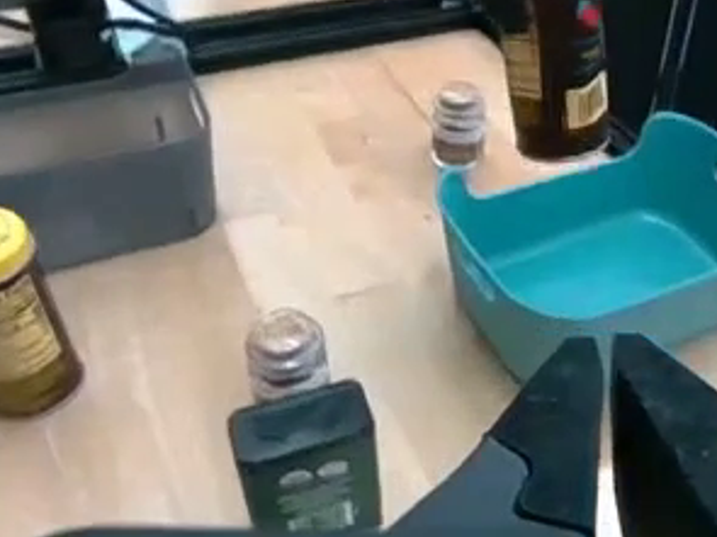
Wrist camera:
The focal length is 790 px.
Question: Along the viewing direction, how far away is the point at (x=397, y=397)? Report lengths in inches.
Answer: 18

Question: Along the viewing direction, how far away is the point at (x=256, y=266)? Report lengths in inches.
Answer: 21

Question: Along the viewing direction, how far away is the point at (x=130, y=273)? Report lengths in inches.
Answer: 21

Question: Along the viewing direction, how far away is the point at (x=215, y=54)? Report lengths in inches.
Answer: 29

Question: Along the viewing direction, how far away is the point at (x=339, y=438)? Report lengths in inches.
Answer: 13

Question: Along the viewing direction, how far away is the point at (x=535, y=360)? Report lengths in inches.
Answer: 17

